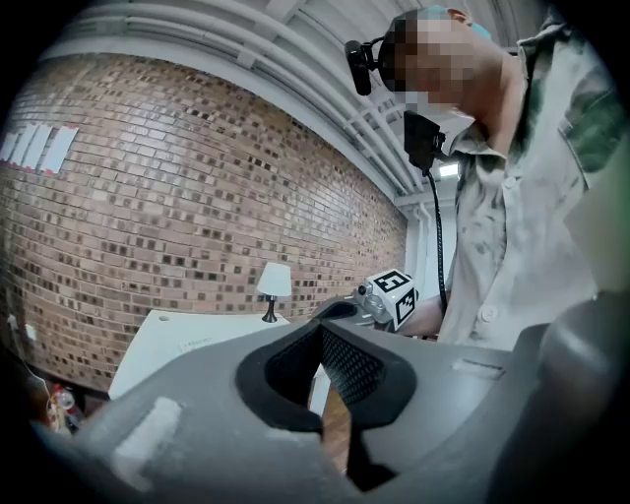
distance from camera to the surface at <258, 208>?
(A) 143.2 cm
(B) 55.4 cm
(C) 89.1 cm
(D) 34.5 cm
C

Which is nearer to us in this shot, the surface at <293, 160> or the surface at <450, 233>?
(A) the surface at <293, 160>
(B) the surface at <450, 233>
A

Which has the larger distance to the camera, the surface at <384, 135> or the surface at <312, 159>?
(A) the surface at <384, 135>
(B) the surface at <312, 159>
A

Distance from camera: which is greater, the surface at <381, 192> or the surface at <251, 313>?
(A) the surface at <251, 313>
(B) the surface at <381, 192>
B

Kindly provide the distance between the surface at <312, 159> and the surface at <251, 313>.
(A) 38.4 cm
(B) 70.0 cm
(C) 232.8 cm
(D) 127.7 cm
D

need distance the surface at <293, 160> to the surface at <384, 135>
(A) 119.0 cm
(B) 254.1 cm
A

